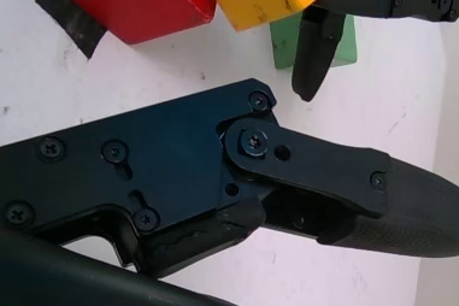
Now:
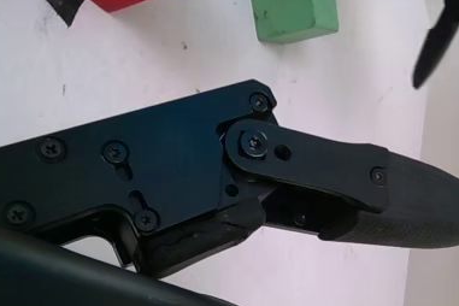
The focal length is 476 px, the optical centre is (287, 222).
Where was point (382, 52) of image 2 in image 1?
[397, 78]
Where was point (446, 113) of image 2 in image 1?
[457, 138]
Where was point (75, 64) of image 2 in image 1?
[93, 97]
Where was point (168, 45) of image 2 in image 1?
[186, 75]
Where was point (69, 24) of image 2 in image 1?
[89, 57]
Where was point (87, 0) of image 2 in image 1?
[108, 33]
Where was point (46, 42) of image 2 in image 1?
[65, 76]
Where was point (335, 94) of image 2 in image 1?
[350, 122]
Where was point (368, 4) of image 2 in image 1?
[384, 31]
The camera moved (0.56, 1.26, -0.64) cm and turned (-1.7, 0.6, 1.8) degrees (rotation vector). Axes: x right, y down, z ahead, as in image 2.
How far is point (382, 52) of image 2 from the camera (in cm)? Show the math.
Match in image 1: (397, 78)
Lens distortion: small
With the camera's turn undone = (397, 78) rotated by (1.7, -0.6, -1.8) degrees = (388, 59)
Parallax in y = 59 - 52 = 7 px, too small to triangulate
Estimated depth ≈ 64.8 cm
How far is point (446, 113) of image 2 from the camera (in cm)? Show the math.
Match in image 1: (457, 138)
Lens distortion: small
With the camera's turn undone = (457, 138) rotated by (1.7, -0.6, -1.8) degrees = (449, 118)
Parallax in y = 118 - 113 = 5 px, too small to triangulate
Estimated depth ≈ 121.9 cm
